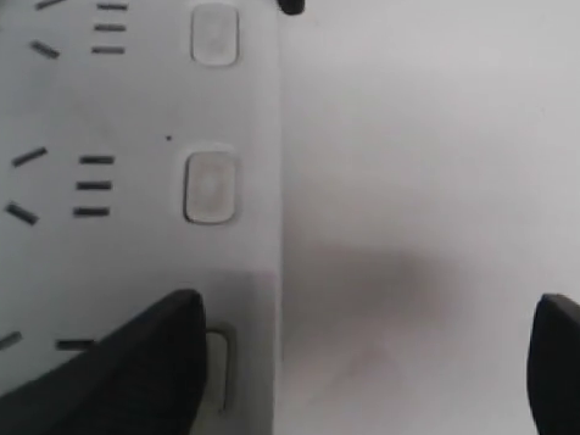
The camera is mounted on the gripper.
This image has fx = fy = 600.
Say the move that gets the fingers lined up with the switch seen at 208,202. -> Left by 1.4 inches / up by 1.0 inches
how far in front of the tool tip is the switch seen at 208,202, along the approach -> 1.0 inches
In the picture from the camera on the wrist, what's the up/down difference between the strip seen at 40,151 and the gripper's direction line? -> Up by 1.4 inches
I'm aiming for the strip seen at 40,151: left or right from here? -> Left
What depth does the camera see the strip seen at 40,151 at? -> 5.2 inches
